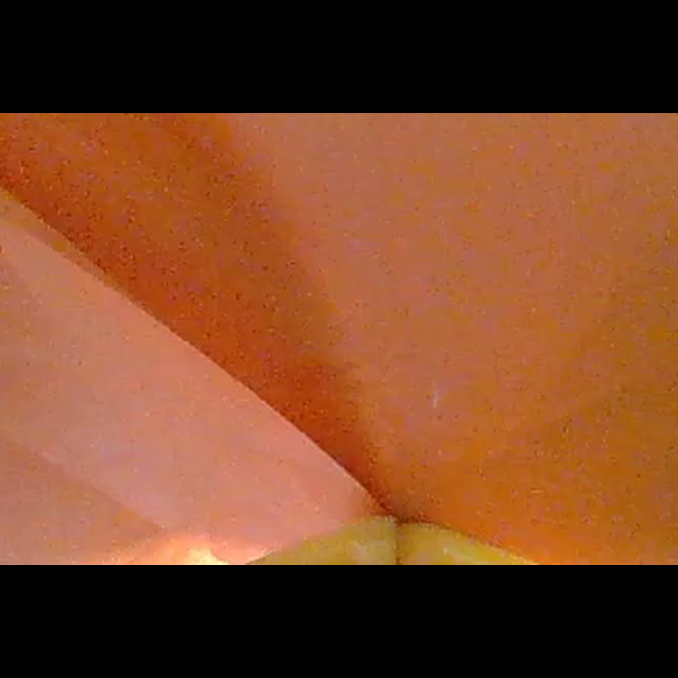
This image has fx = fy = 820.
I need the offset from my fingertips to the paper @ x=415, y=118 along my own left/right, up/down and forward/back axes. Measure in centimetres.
right: 0.1; up: 5.5; back: 0.9
